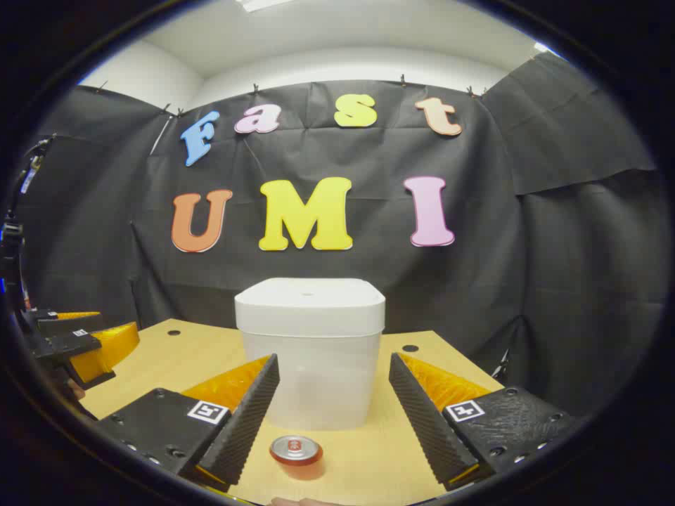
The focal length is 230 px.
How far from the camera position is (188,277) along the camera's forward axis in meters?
0.786

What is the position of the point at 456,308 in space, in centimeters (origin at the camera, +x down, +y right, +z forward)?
(23.3, 45.3, 74.8)

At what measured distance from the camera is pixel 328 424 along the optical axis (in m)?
0.280

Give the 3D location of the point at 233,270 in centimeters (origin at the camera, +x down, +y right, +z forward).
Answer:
(7.2, -39.7, 79.3)

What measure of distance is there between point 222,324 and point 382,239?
0.728 m

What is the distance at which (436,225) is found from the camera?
0.746m

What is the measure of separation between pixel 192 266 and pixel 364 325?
82.2cm

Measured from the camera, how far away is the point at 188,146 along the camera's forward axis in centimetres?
83.7

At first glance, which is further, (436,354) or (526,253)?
(526,253)

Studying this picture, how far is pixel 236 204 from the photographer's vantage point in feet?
2.674

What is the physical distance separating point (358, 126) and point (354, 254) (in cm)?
62.1

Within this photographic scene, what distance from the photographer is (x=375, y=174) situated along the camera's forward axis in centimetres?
79.6

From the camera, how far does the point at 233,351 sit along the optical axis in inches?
23.35

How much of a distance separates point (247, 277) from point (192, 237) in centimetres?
32.6

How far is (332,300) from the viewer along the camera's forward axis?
0.892ft

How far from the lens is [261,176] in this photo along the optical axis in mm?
814

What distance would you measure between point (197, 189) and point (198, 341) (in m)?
0.708

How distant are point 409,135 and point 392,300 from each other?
29.68 inches

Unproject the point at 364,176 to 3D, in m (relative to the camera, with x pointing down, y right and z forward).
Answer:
(-0.324, 0.101, 0.797)

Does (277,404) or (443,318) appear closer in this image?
(277,404)

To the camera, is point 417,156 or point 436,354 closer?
point 436,354

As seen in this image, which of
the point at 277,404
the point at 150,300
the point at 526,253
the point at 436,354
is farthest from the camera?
the point at 150,300

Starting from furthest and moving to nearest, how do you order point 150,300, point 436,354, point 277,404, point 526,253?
point 150,300, point 526,253, point 436,354, point 277,404
